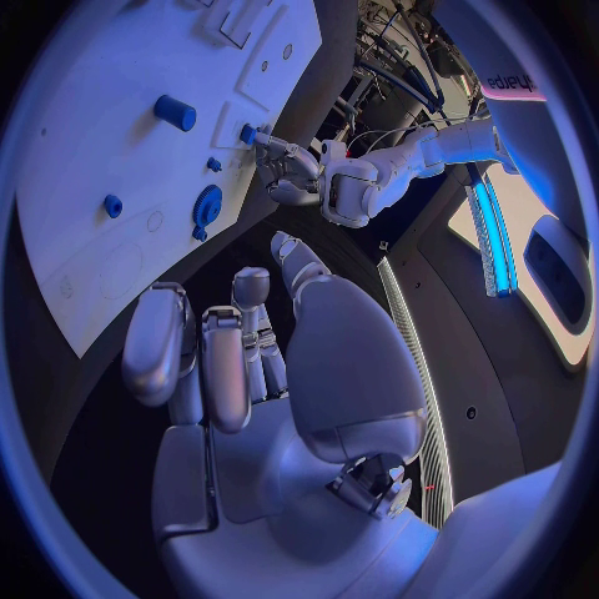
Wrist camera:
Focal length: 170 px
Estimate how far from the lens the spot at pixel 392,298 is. Approximately 2123mm.
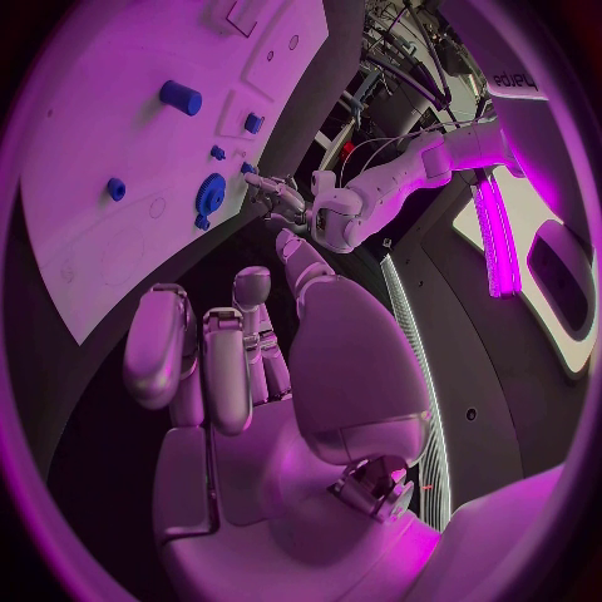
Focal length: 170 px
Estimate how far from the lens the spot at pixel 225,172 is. Approximately 242mm.
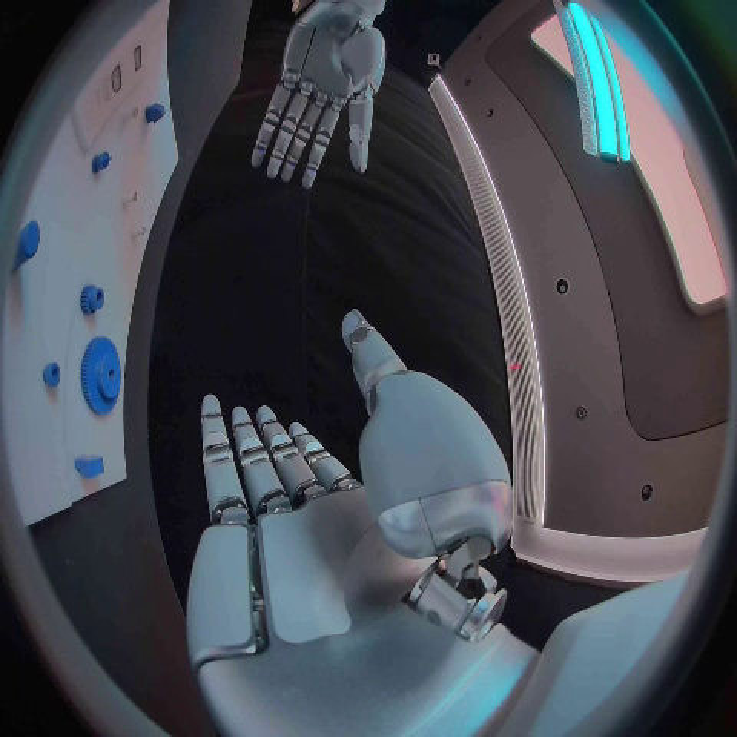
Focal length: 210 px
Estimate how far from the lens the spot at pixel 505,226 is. Approximately 1155mm.
